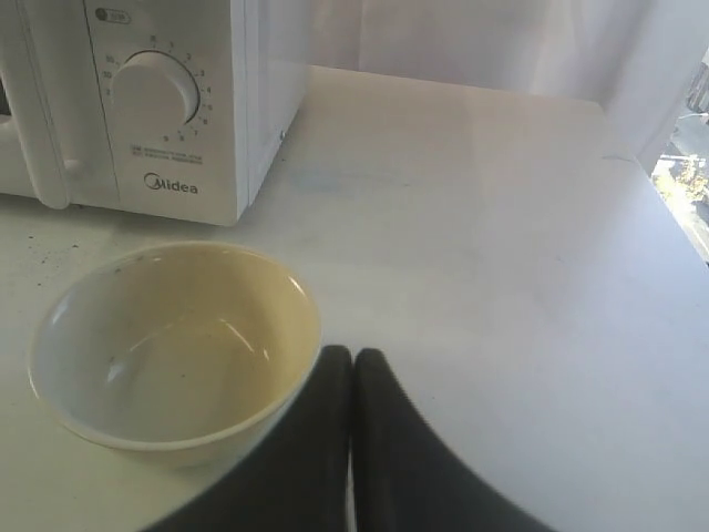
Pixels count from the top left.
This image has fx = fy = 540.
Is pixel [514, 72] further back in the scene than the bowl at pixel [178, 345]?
Yes.

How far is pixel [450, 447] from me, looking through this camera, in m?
0.276 m.

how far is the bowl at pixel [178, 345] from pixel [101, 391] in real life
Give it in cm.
4.6 cm.

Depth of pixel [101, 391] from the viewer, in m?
0.280 m.

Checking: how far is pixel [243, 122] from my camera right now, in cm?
34.9 cm.

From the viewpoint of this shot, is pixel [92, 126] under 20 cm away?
No.

